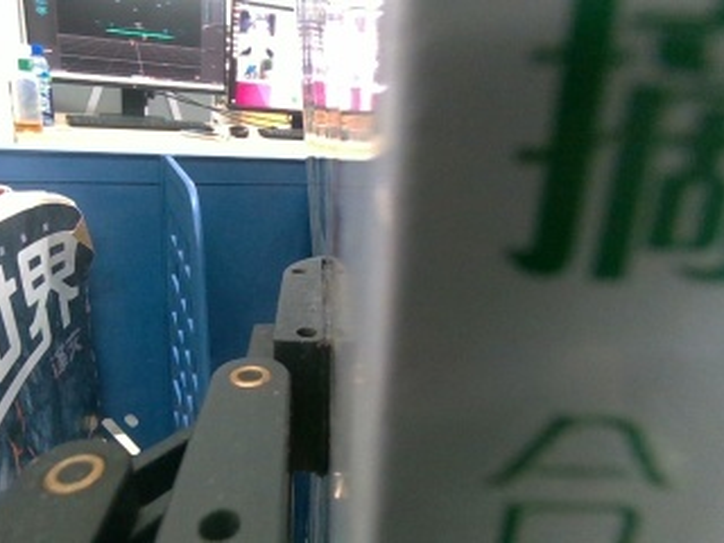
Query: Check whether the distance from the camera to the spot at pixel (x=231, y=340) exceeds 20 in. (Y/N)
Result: N
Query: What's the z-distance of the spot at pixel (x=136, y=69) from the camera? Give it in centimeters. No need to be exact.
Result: 155 cm
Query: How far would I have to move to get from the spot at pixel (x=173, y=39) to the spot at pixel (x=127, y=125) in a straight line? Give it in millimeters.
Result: 347 mm
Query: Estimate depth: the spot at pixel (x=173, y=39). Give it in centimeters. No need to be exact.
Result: 157 cm
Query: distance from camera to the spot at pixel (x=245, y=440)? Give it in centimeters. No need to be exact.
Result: 7 cm
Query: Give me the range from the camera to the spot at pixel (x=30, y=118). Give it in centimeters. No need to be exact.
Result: 116 cm
